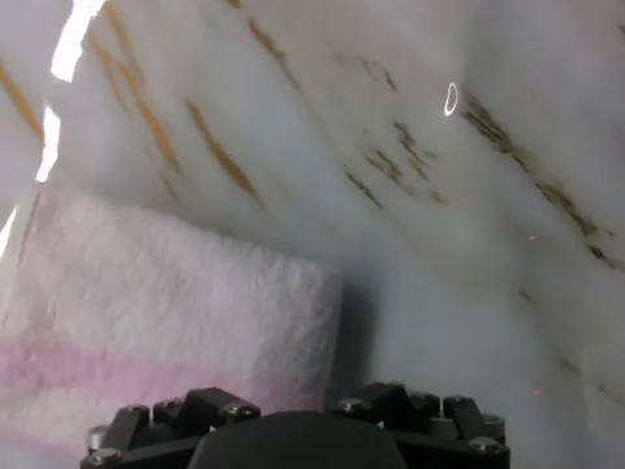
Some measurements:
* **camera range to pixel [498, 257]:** 32.9 cm
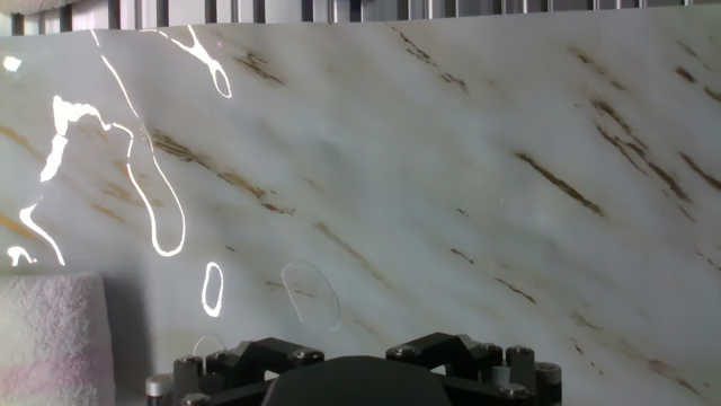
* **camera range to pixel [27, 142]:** 41.7 cm
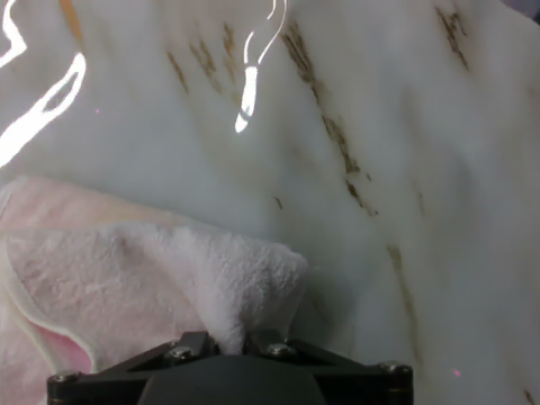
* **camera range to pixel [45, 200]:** 25.4 cm
